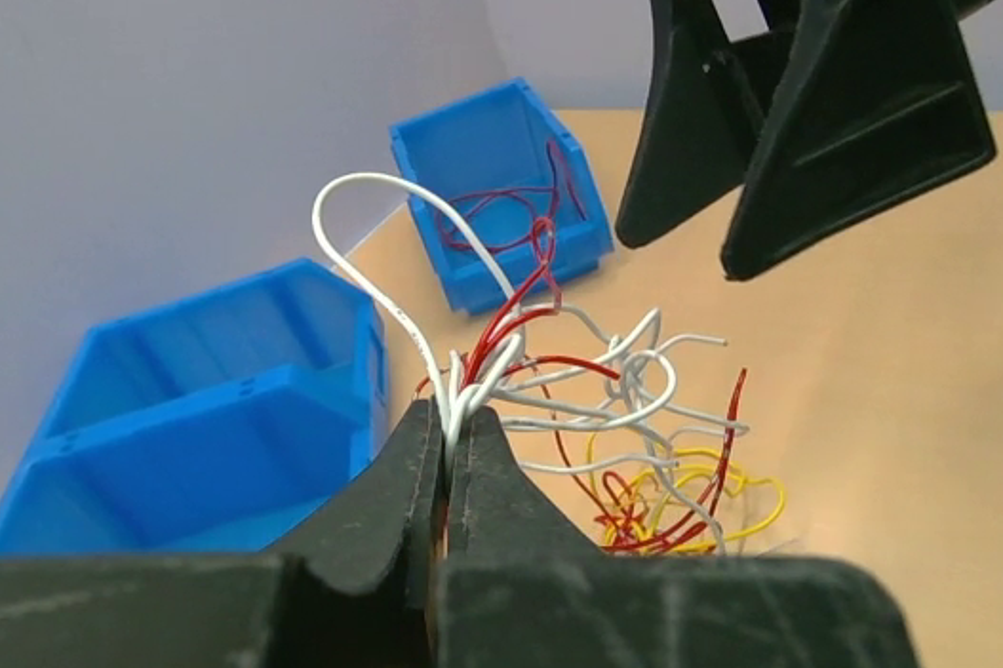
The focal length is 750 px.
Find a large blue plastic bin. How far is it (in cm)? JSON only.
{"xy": [210, 413], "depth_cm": 49.8}
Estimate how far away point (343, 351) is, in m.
0.66
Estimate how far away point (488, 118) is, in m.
0.79
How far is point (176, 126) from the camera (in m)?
0.66
